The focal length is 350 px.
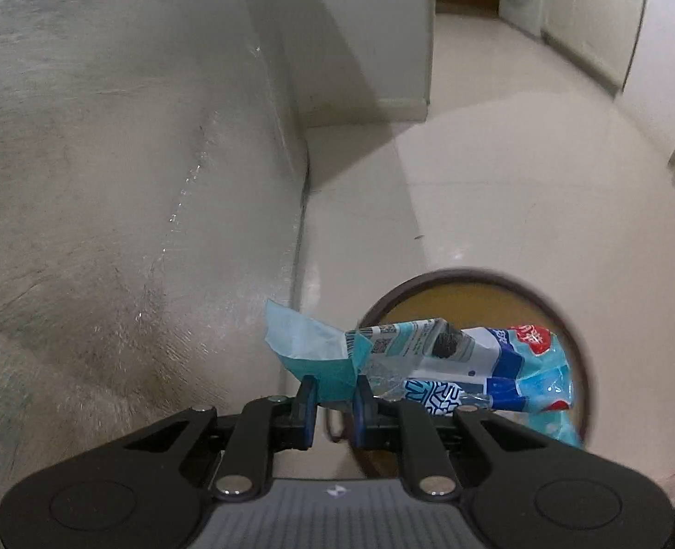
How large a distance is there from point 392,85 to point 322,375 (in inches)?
37.79

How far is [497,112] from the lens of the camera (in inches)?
39.07

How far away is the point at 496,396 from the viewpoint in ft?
0.571

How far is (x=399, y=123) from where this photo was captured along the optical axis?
957 mm

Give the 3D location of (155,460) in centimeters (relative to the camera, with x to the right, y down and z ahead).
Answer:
(-4.2, 4.1, 6.2)

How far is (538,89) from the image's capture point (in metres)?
1.123

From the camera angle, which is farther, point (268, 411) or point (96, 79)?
point (96, 79)

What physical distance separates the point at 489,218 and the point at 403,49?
51.5 cm

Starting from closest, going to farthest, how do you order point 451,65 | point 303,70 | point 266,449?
point 266,449
point 303,70
point 451,65

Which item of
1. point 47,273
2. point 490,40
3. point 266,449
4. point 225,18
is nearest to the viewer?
point 266,449

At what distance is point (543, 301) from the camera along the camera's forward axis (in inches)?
12.18

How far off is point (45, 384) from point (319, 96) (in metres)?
0.965

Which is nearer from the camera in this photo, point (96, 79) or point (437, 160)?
point (96, 79)

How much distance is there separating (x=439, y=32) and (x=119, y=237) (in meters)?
2.079

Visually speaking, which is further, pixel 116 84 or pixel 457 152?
pixel 457 152

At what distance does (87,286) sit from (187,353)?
0.125 meters

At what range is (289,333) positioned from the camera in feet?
0.459

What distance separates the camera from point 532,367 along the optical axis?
0.181 m

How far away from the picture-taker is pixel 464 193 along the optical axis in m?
0.768

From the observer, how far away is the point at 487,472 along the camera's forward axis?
0.061 metres

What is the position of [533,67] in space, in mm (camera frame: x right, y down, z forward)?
(963, -1054, 1280)

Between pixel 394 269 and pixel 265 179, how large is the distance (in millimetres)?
304

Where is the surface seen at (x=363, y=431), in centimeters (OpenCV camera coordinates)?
(0.8, 4.4, 9.1)
